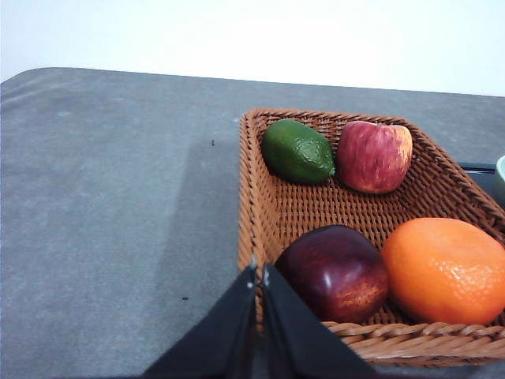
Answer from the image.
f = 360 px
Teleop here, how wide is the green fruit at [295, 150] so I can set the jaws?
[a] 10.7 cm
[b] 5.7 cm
[b]
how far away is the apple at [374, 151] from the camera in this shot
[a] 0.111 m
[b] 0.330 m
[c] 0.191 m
[b]
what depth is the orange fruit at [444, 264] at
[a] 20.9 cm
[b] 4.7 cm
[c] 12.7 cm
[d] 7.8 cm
[a]
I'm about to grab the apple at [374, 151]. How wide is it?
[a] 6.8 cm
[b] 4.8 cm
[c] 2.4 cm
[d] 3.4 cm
[a]
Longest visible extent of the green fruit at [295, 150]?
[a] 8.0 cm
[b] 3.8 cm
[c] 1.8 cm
[a]
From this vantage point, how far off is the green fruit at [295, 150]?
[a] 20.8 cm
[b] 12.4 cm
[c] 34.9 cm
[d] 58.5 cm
[c]
